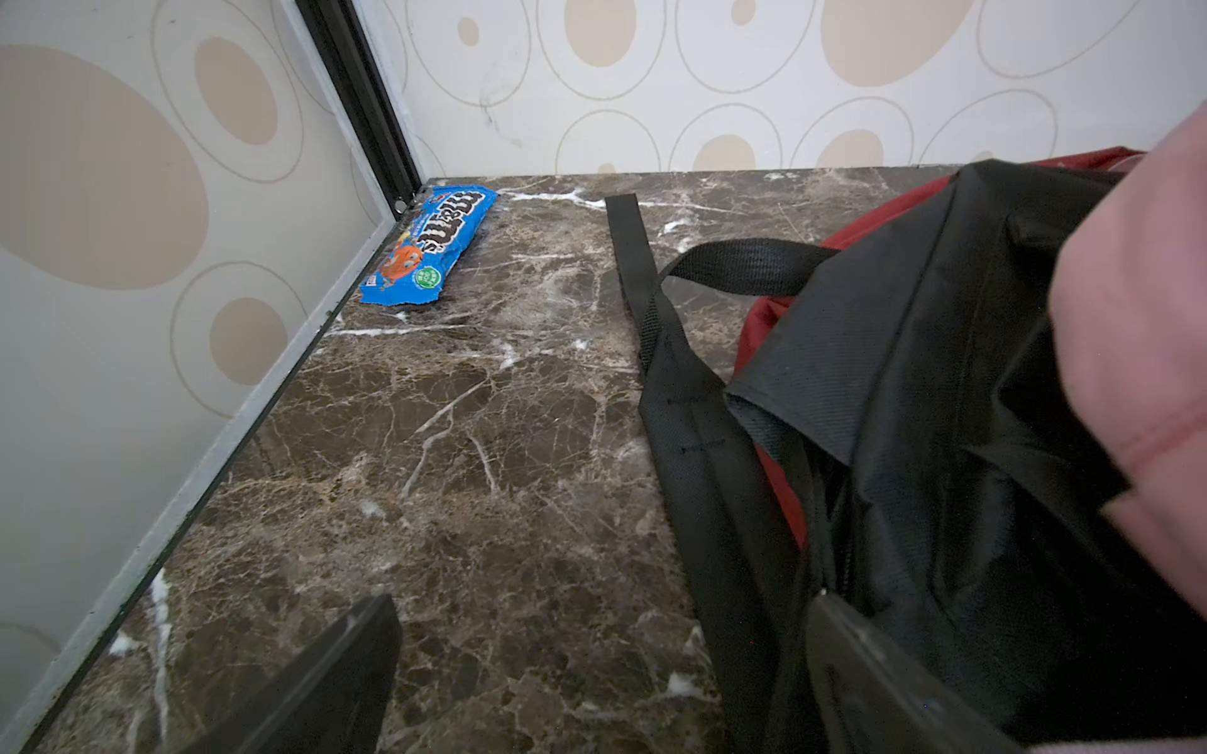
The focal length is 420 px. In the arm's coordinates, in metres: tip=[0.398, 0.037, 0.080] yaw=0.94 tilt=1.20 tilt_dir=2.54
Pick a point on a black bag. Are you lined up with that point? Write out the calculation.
Black bag: at (899, 396)
Going straight down, the gripper lands at: (616, 674)
Error right in the image: about 0.098 m
Error up in the image: about 0.063 m
Image right, in the arm's axes = (cos(yaw), sin(yaw)) = (cos(0.94), sin(0.94)) = (0.590, 0.808)
Image up, in the arm's axes = (-sin(yaw), cos(yaw)) = (-0.808, 0.590)
Move = error right * image right + error up * image up = 0.098 * (0.590, 0.808) + 0.063 * (-0.808, 0.590) = (0.007, 0.116) m
Target = tip + move = (0.398, 0.037) + (0.007, 0.116) = (0.405, 0.153) m
Length of the move = sqrt(0.007^2 + 0.116^2) = 0.116 m
Lined up (within 0.02 m)? 0.116 >= 0.02, so no
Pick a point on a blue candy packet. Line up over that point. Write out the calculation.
Blue candy packet: at (412, 271)
Going straight down, the gripper lands at: (616, 674)
Error right in the image: about -0.130 m
Error up in the image: about 0.211 m
Image right, in the arm's axes = (cos(yaw), sin(yaw)) = (cos(0.94), sin(0.94)) = (0.590, 0.808)
Image up, in the arm's axes = (-sin(yaw), cos(yaw)) = (-0.808, 0.590)
Move = error right * image right + error up * image up = -0.130 * (0.590, 0.808) + 0.211 * (-0.808, 0.590) = (-0.247, 0.019) m
Target = tip + move = (0.398, 0.037) + (-0.247, 0.019) = (0.151, 0.056) m
Length of the move = sqrt((-0.247)^2 + 0.019^2) = 0.248 m
Lined up before the move (within 0.02 m)? 0.248 >= 0.02, so no
